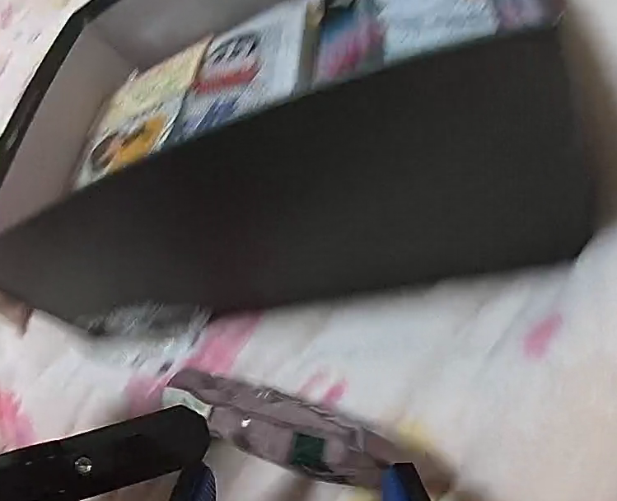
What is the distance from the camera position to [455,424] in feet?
0.521

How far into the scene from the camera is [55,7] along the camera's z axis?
732 mm

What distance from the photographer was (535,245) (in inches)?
6.50

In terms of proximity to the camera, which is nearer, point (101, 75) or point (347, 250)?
point (347, 250)

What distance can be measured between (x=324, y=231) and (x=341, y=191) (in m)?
0.023

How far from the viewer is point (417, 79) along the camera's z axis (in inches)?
4.66

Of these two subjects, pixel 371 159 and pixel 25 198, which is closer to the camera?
pixel 371 159

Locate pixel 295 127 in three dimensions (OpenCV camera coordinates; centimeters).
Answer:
(-0.4, -3.5, 14.0)

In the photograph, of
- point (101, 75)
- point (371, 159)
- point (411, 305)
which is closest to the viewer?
point (371, 159)

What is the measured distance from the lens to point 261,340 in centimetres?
22.4

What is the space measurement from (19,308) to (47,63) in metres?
0.189

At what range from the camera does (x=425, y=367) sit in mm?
178

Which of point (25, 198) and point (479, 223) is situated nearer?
point (479, 223)

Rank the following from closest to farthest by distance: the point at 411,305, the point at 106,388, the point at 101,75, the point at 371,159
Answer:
the point at 371,159
the point at 411,305
the point at 106,388
the point at 101,75

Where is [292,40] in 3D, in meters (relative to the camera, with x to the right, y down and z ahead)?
(-0.008, -0.120, 0.268)

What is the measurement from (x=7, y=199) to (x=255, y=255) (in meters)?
0.197

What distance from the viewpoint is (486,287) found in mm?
184

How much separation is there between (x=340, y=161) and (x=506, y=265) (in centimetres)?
7.7

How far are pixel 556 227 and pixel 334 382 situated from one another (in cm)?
10.3

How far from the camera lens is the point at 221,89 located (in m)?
0.280

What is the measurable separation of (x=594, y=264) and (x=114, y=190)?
0.173 meters

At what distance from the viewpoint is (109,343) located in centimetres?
27.6

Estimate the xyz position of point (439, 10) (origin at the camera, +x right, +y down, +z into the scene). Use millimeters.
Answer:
(62, -117, 216)
